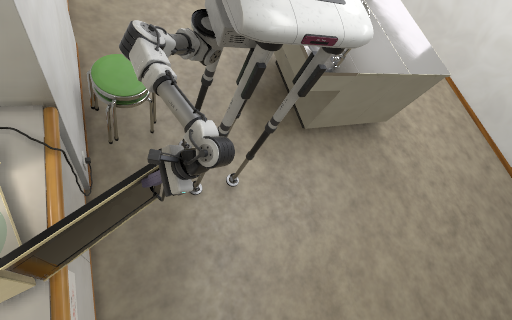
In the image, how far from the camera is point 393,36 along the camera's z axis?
2258mm

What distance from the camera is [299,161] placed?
238.1 centimetres

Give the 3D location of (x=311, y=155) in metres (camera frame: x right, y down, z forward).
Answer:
(0.488, -0.040, 2.457)

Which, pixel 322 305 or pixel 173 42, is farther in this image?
pixel 322 305

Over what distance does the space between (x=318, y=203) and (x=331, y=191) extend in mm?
187

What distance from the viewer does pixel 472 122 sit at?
145.37 inches

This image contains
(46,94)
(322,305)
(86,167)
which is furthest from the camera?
(322,305)

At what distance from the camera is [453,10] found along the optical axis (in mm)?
3775

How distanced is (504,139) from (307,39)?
392.0 centimetres

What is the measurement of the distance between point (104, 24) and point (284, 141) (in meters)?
1.772

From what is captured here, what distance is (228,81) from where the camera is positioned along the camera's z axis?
8.195ft

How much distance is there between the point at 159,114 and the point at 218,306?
1.389m

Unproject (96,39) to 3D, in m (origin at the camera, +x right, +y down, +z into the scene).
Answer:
(-1.257, -0.950, 2.204)

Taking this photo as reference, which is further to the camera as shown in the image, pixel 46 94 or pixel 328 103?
pixel 328 103

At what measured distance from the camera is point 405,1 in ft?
14.258

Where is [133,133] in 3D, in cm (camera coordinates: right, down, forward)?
(-86.2, -18.6, 196.8)

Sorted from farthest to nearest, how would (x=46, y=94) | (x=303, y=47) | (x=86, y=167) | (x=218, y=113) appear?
(x=218, y=113), (x=303, y=47), (x=86, y=167), (x=46, y=94)

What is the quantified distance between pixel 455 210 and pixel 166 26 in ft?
10.836

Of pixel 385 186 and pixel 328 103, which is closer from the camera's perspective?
pixel 328 103

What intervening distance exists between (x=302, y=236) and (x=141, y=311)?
114.6 cm

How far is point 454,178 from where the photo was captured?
3029mm

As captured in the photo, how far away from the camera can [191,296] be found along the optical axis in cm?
164.9

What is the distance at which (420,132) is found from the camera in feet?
10.441
